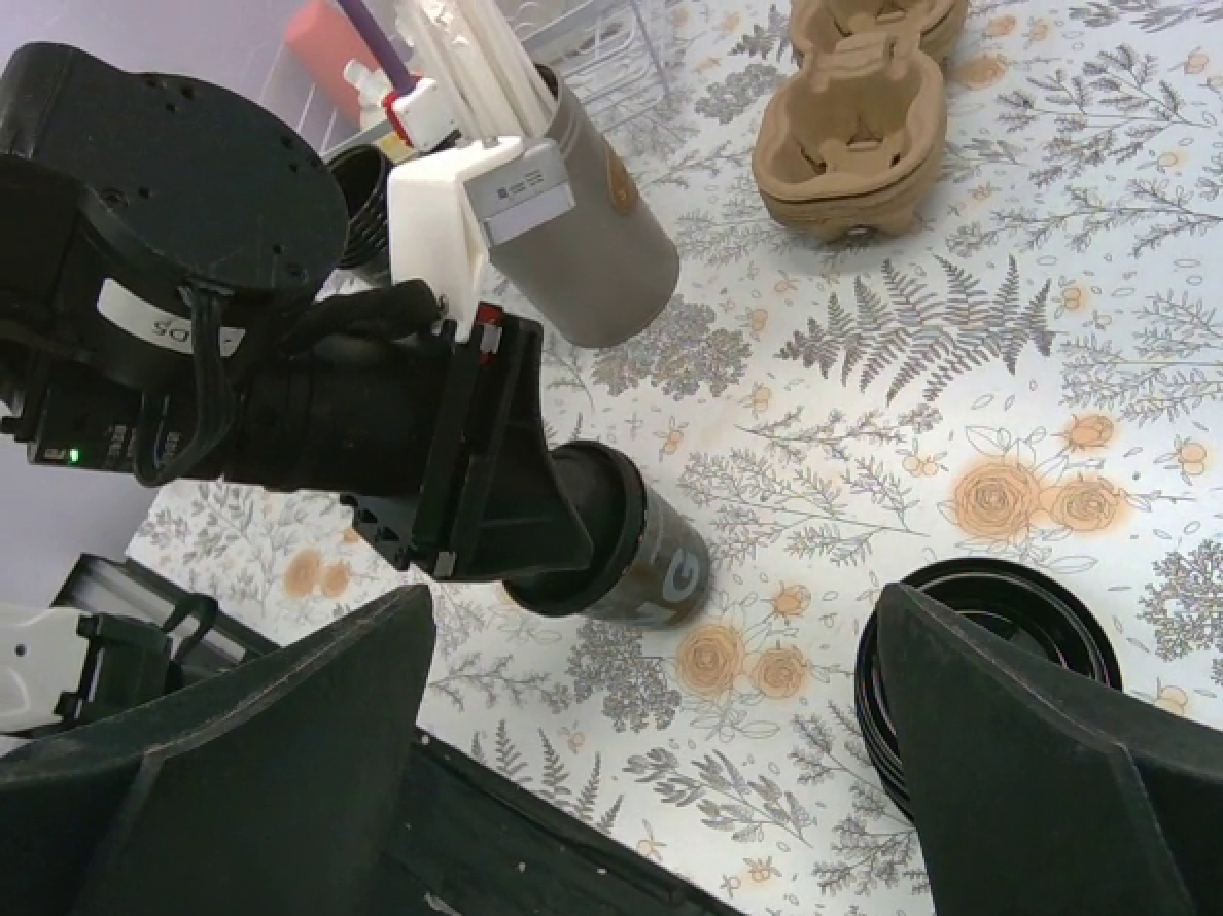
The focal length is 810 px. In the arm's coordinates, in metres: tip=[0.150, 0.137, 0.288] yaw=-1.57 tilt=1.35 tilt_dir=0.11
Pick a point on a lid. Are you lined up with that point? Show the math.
Lid: at (1014, 602)
Spot straight below the gripper: (932, 782)
Gap right in the picture ≈ 0.053 m
Gap up in the picture ≈ 0.051 m
Picture right, in the arm's axes = (cos(yaw), sin(yaw)) = (cos(-1.57), sin(-1.57)) = (0.001, -1.000)
Picture up, in the arm's axes = (-sin(yaw), cos(yaw)) = (1.000, 0.001)
Move = gap right · picture right + gap up · picture up = 0.053 · (0.001, -1.000) + 0.051 · (1.000, 0.001) = (0.051, -0.053) m
Target = tip + move = (0.150, 0.137) + (0.051, -0.053) = (0.201, 0.084) m
Length of the move = √(0.051² + (-0.053)²) = 0.074 m
Lined up (within 0.02 m)? 0.074 ≥ 0.02, so no
